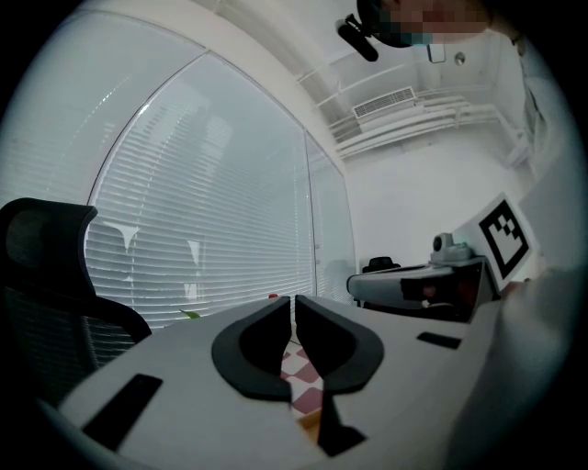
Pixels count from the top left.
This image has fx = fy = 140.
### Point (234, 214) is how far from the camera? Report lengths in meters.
0.541 m

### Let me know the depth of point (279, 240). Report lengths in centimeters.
72.3 cm

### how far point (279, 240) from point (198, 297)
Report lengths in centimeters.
45.5 cm

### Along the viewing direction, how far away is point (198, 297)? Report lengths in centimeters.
38.1 cm

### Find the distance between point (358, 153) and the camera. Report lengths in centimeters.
214.5 cm

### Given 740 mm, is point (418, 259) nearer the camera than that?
No

